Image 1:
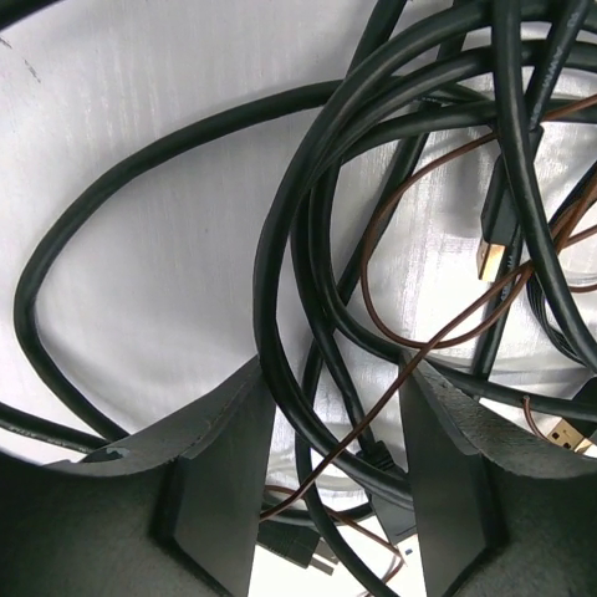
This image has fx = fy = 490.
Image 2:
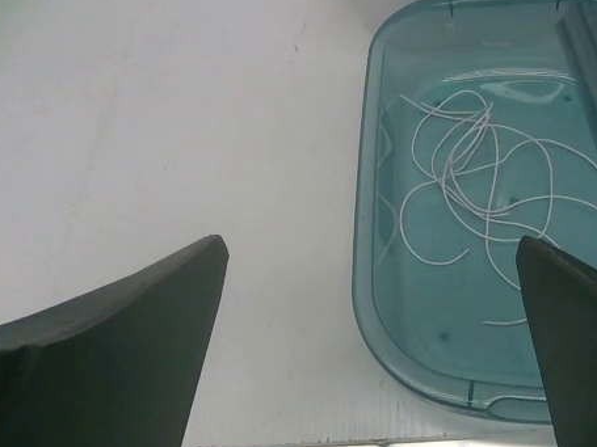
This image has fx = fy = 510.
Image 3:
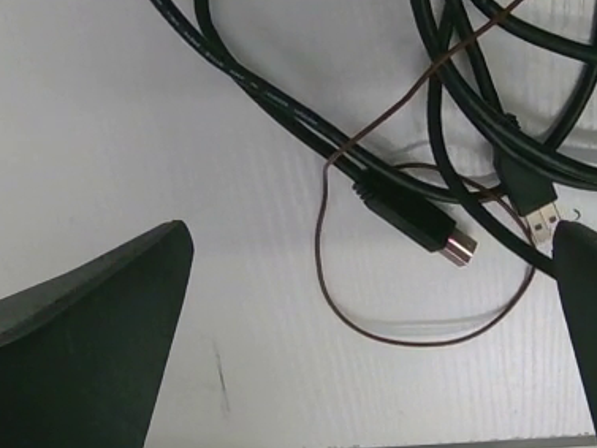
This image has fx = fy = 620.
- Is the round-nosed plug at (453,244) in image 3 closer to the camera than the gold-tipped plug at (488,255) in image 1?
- No
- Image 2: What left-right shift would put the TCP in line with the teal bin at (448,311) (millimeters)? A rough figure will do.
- Right by 60 mm
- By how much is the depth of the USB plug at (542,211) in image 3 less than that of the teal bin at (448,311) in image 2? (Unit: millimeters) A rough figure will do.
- 164 mm
